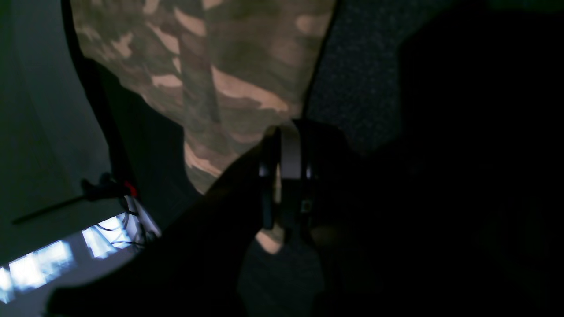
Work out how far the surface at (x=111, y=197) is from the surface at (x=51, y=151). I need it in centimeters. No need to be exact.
19
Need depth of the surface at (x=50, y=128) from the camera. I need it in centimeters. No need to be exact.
56
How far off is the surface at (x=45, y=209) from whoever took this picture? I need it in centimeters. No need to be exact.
61
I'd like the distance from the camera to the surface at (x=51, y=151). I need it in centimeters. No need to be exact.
58
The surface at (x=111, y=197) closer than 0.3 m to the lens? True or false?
False.
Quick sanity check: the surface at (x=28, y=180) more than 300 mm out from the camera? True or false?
True.
